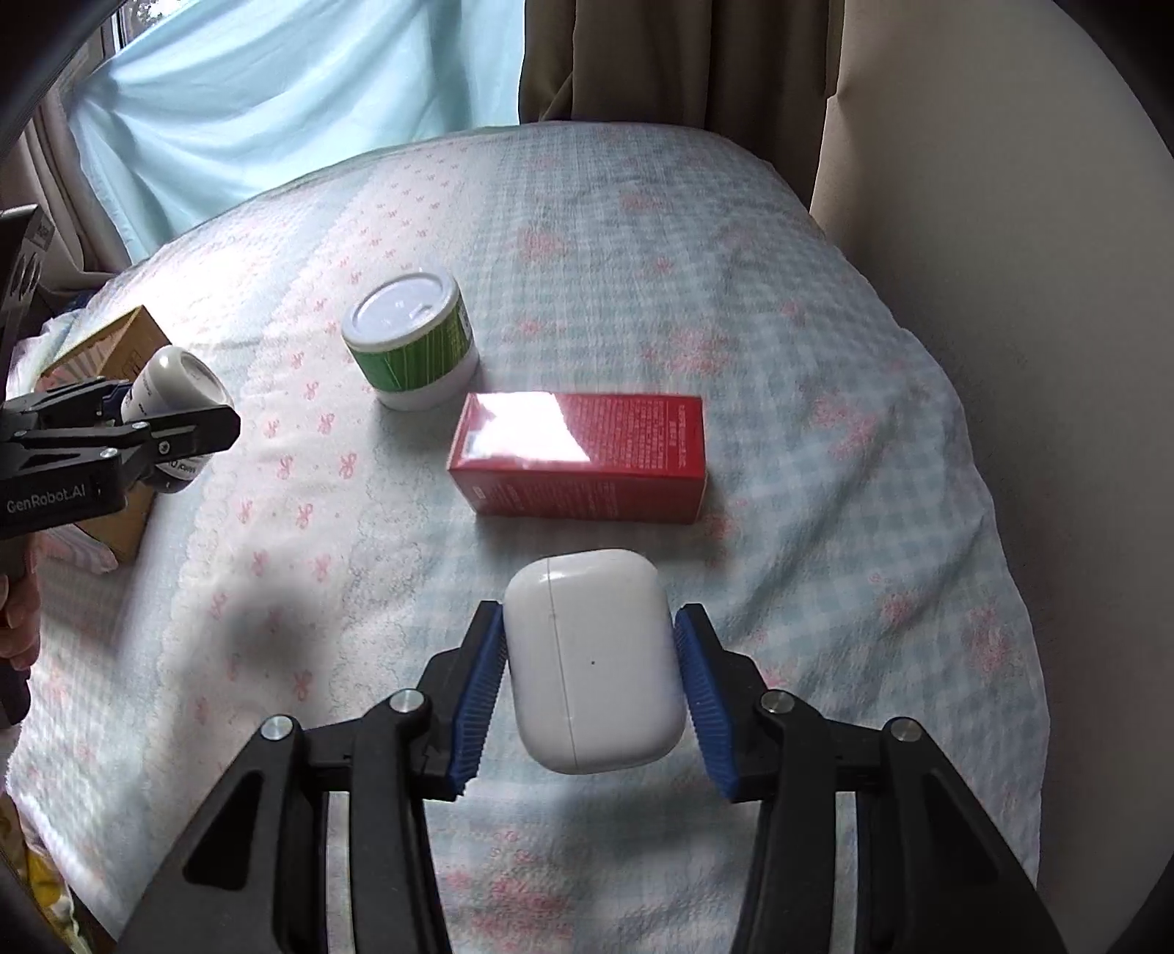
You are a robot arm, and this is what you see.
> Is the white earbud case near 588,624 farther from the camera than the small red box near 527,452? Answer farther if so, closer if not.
closer
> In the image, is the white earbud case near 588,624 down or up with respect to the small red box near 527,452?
down
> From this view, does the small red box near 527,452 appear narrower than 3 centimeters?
no
